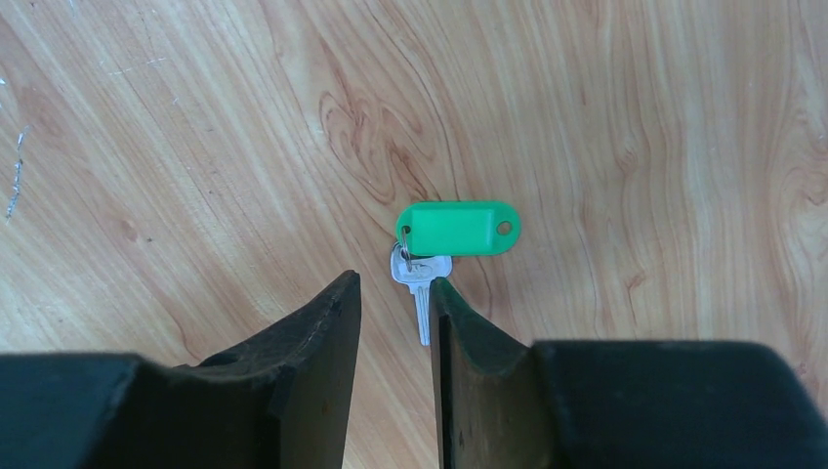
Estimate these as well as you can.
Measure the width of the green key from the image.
Something like 22 millimetres.
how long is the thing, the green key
close to 49 millimetres
